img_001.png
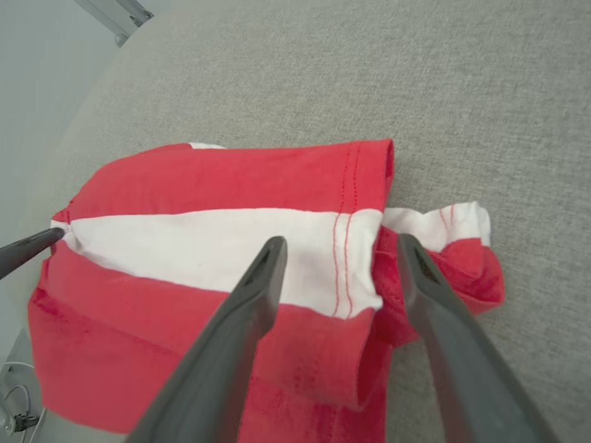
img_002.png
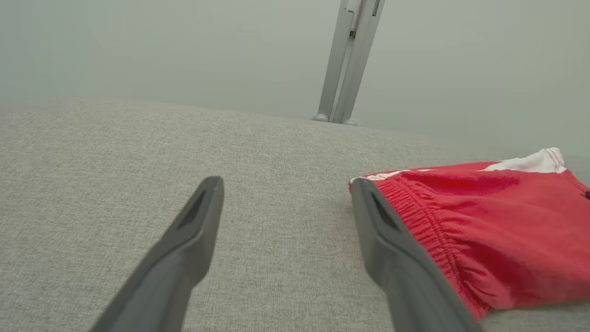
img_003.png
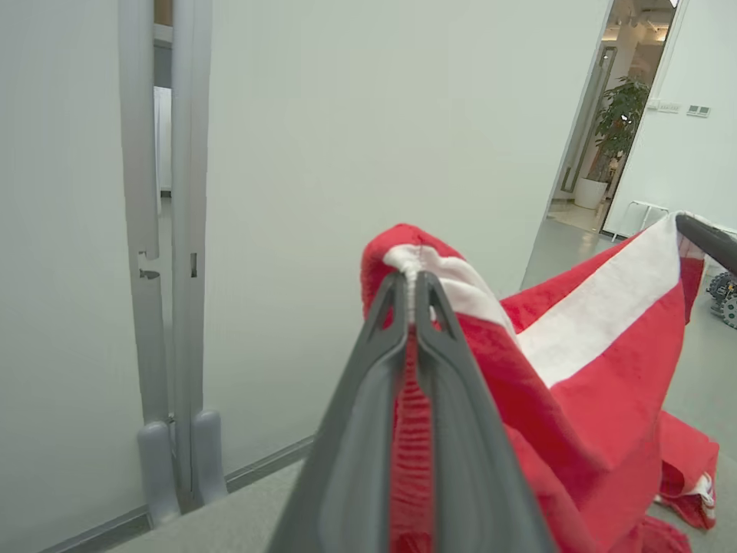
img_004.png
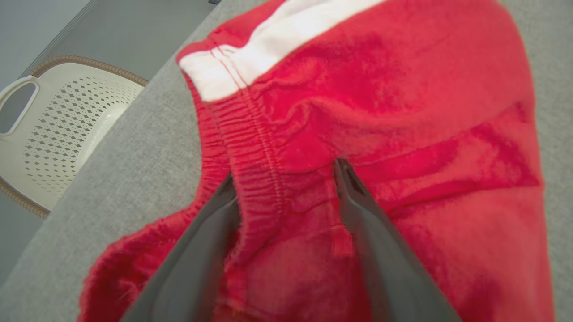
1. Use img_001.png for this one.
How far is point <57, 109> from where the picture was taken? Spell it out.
ninety-four centimetres
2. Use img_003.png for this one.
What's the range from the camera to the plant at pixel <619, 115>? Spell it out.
three hundred seventy-six centimetres
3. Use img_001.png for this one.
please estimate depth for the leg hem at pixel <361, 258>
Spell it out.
eleven centimetres
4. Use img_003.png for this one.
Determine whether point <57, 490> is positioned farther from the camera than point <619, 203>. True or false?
false
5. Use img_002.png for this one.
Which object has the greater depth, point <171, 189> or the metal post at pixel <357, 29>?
the metal post at pixel <357, 29>
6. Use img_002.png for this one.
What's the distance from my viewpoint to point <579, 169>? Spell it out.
forty-four centimetres
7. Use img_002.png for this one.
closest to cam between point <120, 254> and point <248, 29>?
point <120, 254>
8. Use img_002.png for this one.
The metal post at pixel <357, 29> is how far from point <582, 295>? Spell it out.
fifty-eight centimetres
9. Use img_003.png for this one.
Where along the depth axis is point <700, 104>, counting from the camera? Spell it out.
two hundred eighty-six centimetres
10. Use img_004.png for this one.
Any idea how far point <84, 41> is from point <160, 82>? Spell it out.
sixty-five centimetres
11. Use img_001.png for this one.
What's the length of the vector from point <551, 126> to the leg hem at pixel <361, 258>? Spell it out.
ten centimetres
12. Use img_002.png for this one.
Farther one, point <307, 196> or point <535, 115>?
point <535, 115>
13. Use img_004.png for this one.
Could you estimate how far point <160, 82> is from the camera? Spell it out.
twelve centimetres
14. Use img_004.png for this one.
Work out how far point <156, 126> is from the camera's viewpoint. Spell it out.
twelve centimetres
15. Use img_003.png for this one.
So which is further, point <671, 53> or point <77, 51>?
point <671, 53>
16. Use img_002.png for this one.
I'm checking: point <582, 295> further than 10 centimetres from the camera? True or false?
true
